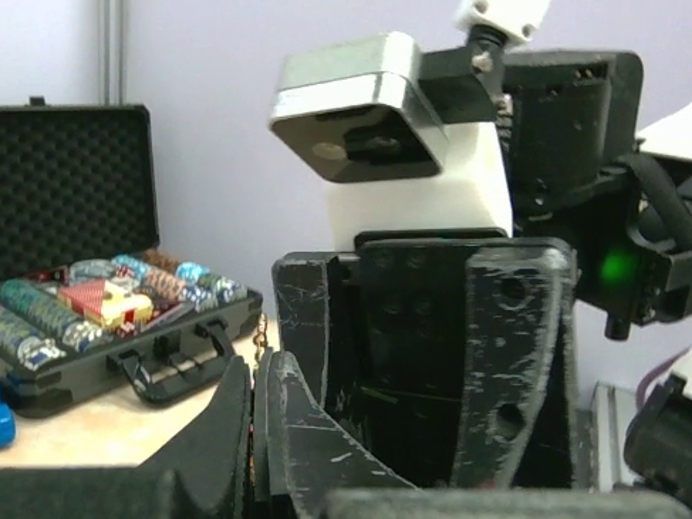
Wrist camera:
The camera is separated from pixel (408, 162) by 180 mm.
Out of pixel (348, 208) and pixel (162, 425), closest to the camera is pixel (348, 208).
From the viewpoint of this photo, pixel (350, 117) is 165 mm away.
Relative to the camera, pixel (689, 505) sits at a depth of 417 mm.
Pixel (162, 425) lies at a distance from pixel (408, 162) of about 473 mm.
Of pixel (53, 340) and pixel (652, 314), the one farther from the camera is pixel (53, 340).
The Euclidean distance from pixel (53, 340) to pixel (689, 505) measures 540 mm.
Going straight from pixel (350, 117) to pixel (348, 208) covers 45 mm.
